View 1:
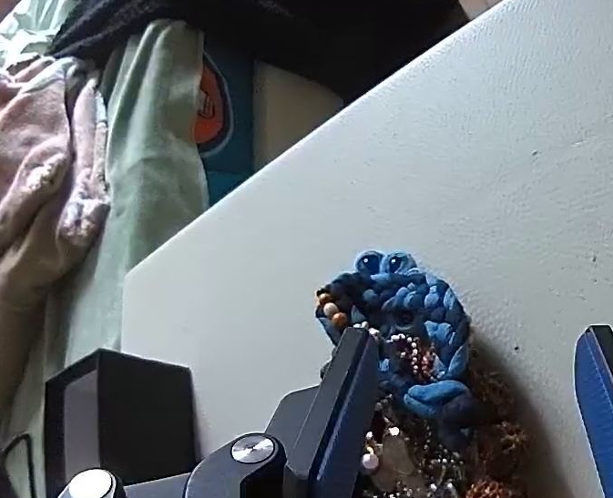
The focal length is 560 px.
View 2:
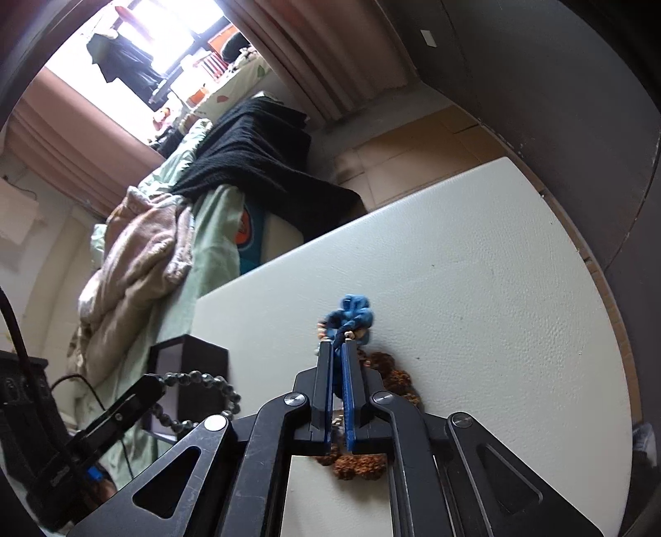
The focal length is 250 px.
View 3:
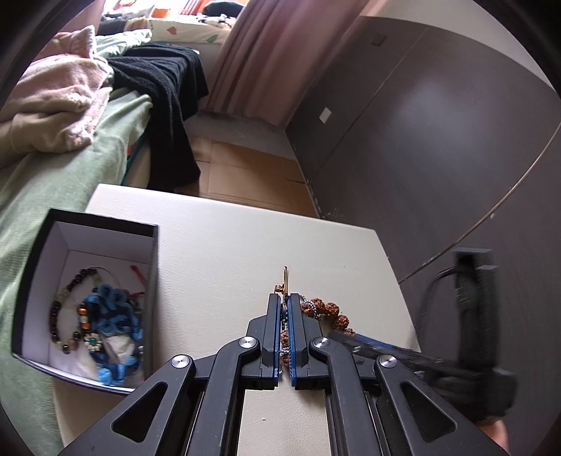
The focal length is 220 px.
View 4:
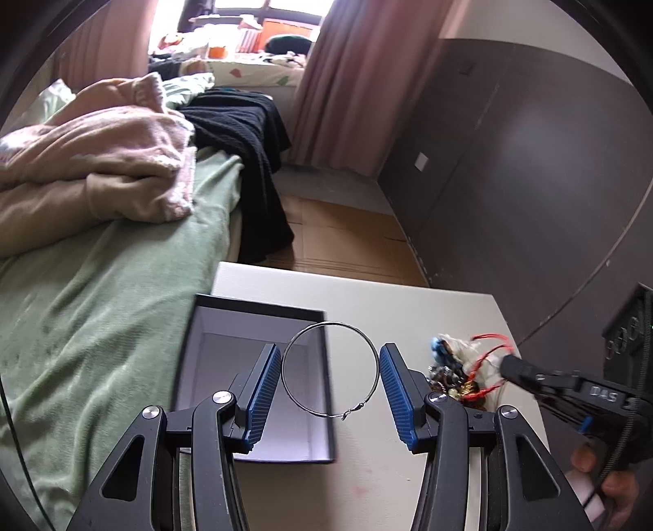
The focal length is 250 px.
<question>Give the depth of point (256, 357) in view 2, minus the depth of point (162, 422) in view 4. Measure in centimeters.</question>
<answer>17.7cm</answer>
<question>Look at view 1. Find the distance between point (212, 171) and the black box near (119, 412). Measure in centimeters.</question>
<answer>35.7cm</answer>
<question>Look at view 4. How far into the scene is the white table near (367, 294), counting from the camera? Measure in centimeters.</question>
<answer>30.5cm</answer>
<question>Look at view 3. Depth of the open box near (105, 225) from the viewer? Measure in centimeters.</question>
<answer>11.9cm</answer>
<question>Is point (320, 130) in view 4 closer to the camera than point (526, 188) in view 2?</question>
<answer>nope</answer>
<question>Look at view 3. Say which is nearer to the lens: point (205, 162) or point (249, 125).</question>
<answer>point (205, 162)</answer>
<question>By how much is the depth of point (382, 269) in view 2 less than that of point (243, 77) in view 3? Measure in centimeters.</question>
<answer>85.2cm</answer>
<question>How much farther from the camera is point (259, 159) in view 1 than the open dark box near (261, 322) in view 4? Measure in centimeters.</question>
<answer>46.5cm</answer>
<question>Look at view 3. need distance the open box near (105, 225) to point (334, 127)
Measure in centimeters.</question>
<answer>117.6cm</answer>
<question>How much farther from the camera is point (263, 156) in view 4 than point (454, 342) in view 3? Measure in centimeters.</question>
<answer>18.4cm</answer>
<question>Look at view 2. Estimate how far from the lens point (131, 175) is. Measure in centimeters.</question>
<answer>130.6cm</answer>
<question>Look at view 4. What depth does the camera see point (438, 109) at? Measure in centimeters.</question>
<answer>98.6cm</answer>
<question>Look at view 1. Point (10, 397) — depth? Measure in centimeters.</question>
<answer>63.3cm</answer>
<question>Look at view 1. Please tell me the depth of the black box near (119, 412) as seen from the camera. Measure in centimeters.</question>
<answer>27.6cm</answer>
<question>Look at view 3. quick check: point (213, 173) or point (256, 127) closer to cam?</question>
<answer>point (213, 173)</answer>
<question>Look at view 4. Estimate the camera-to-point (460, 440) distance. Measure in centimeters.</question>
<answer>5.6cm</answer>
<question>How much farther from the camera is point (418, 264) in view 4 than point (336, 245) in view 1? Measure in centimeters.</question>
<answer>89.9cm</answer>
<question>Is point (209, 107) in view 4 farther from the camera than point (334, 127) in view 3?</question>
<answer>nope</answer>
